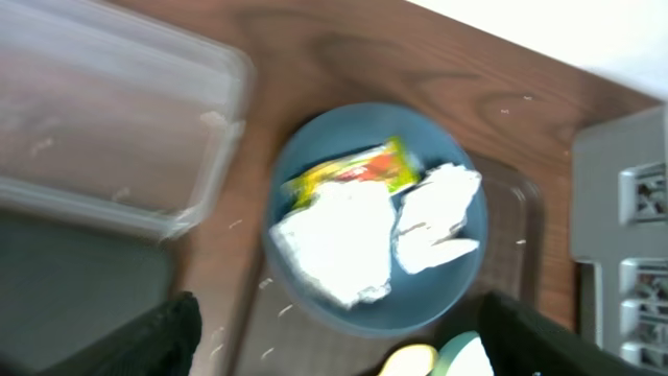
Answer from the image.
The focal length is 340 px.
Is the straight-line distance between the gripper's fingertips and the wrapper at (350, 170) at most 10 centimetres?
A: Yes
B: No
B
Quick check: is the blue dish at (335, 136) more than 1 centimetre off the gripper's aim line?
A: Yes
B: No
A
Would going 20 centimetres forward take the gripper's fingertips beyond the blue dish at (335, 136)?
A: Yes
B: No
B
